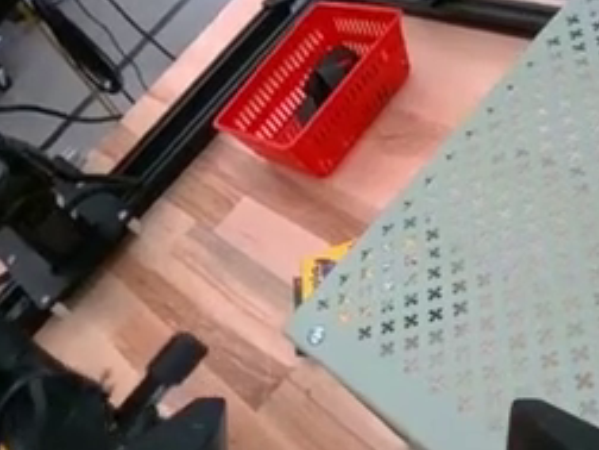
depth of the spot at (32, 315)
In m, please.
around 0.738 meters
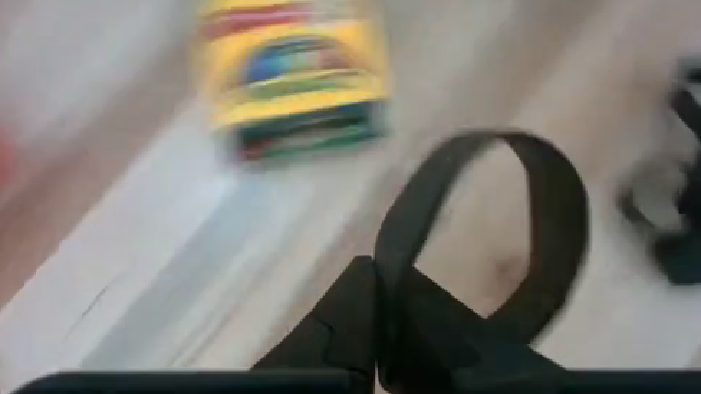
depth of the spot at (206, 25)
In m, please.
around 0.229 meters
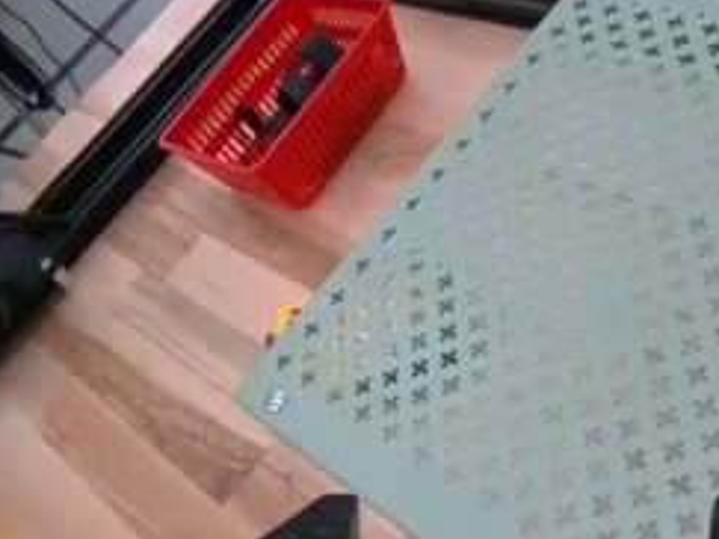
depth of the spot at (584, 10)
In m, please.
around 0.405 meters
